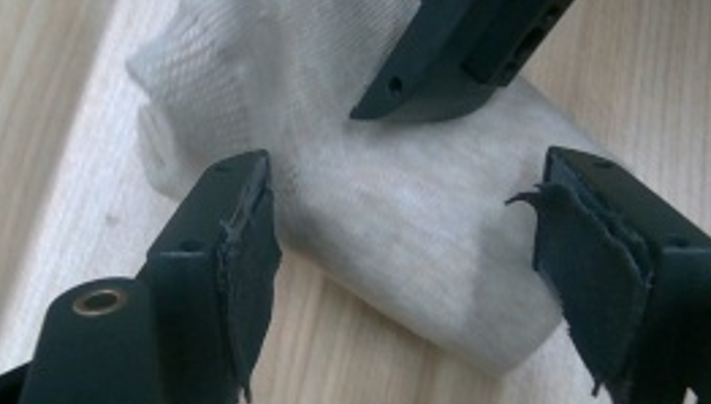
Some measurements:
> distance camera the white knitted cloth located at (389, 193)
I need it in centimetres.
Its depth is about 10.1 cm.
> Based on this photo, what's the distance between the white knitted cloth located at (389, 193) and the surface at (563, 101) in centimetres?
5.9 cm
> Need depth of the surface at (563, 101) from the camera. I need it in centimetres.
Estimated at 13.6 cm.
